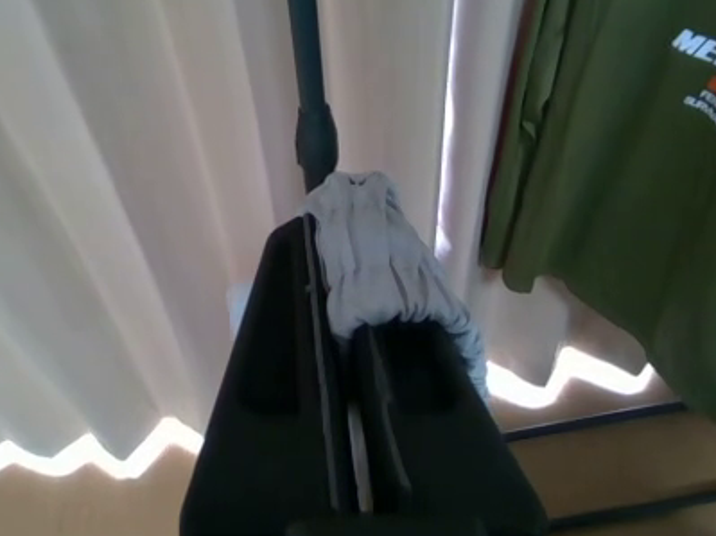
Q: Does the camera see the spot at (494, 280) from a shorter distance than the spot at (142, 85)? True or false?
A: false
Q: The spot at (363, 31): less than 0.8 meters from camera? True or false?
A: true
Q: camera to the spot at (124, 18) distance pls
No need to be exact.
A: 0.53 meters
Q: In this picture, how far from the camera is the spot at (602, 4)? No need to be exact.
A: 0.56 meters
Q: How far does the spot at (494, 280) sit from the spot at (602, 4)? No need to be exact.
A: 0.46 meters
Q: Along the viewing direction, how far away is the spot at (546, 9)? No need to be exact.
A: 0.60 meters
